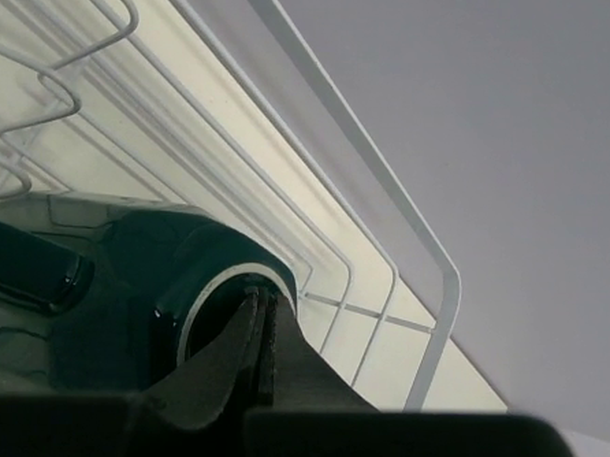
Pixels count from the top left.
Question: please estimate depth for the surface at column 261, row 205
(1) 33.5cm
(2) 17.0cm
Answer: 1

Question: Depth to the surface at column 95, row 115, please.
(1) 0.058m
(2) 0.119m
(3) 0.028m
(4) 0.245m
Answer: 4

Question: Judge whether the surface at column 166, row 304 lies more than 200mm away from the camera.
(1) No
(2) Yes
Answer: 1

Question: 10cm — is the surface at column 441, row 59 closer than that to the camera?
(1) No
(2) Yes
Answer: 1

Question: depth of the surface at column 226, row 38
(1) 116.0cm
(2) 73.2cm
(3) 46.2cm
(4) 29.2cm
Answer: 4

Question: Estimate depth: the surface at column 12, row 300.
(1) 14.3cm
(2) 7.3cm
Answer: 1

